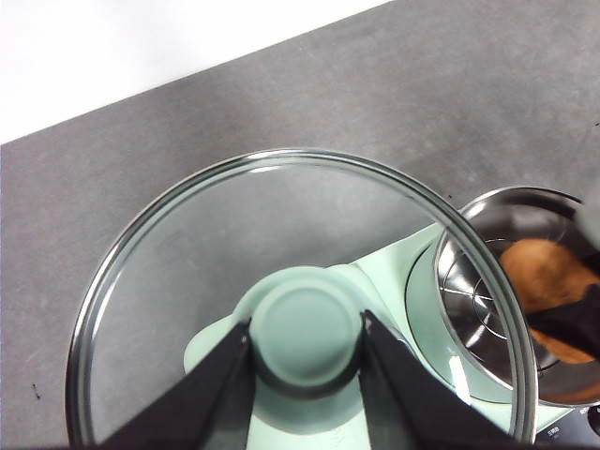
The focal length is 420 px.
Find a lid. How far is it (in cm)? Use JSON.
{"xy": [279, 238], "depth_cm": 46.4}
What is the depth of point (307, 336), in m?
0.107
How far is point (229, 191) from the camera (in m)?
0.478
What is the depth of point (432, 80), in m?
0.543
